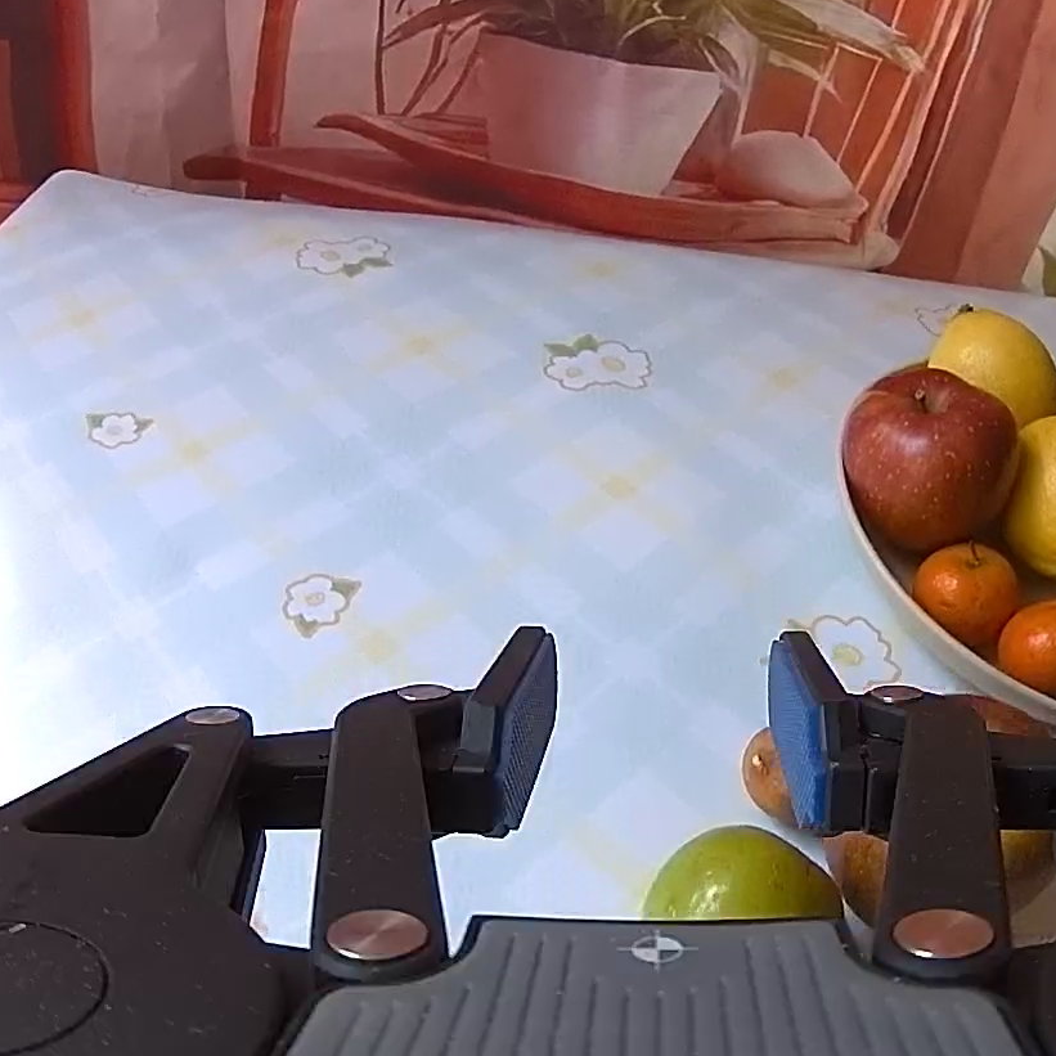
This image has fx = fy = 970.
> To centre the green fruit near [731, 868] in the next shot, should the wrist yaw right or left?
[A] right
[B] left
[A] right
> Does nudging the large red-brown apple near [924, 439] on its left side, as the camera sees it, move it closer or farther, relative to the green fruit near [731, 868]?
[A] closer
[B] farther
[B] farther
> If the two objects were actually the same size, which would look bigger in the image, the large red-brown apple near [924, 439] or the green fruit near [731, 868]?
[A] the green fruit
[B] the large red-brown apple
[A] the green fruit
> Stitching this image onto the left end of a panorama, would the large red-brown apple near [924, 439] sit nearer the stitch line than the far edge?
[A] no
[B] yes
[B] yes
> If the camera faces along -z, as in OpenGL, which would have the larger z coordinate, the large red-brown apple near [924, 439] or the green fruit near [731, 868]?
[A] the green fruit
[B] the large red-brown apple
[A] the green fruit
